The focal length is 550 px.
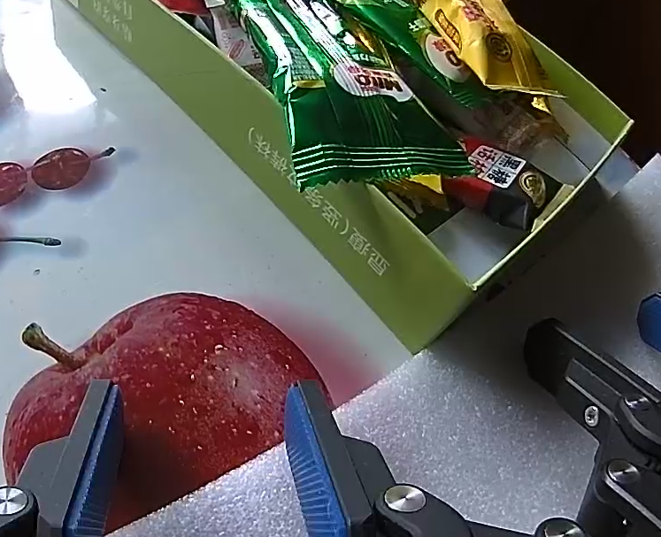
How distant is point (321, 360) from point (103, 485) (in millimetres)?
71

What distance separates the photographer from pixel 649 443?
0.328 feet

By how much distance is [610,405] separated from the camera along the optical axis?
119 millimetres

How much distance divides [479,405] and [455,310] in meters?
0.031

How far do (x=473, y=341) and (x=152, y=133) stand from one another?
0.407 feet

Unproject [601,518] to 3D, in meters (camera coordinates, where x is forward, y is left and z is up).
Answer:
(0.091, -0.057, -0.048)

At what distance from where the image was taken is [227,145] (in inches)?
6.88

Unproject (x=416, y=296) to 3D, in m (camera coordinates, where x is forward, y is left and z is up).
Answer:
(0.142, -0.023, -0.007)

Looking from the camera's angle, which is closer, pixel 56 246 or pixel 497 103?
pixel 56 246

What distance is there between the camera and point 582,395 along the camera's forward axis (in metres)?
0.129

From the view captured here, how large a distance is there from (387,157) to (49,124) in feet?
0.381

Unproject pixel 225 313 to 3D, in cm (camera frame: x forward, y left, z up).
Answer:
(14.4, 2.8, -1.2)

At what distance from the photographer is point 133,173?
162 mm

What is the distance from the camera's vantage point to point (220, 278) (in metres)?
0.150

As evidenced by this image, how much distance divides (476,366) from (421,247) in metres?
0.043

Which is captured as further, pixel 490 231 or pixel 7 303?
pixel 490 231

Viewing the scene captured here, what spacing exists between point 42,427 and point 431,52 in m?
0.175

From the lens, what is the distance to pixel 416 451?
0.132 m

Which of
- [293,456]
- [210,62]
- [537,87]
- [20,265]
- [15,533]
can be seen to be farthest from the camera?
[537,87]

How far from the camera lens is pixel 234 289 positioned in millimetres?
149

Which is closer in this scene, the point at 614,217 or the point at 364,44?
the point at 364,44

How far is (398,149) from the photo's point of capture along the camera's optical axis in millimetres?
142

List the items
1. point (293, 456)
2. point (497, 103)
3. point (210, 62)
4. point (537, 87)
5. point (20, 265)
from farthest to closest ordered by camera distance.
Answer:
1. point (497, 103)
2. point (537, 87)
3. point (210, 62)
4. point (20, 265)
5. point (293, 456)
